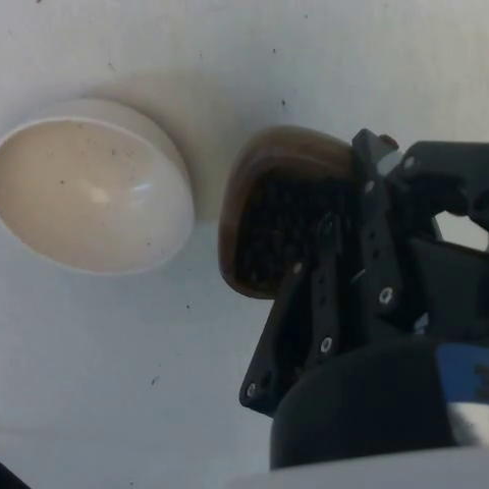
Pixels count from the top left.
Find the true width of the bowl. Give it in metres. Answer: Measured across, the bowl comes to 0.116 m.
